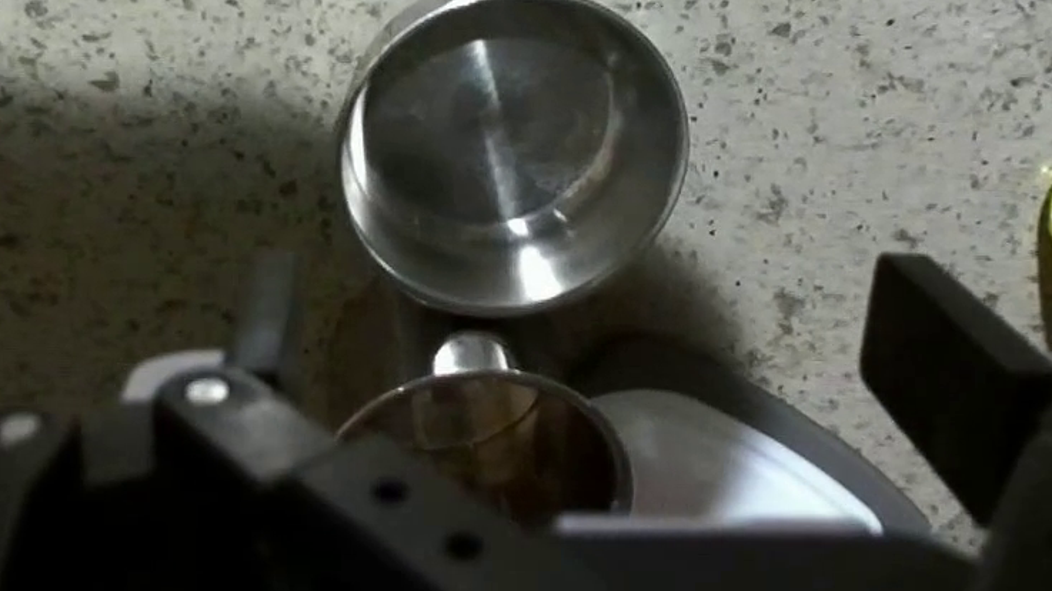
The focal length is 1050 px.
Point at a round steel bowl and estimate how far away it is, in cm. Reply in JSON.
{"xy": [514, 123], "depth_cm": 35.9}
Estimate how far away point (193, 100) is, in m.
0.35
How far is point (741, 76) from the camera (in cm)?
36.1
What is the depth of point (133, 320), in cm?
38.8
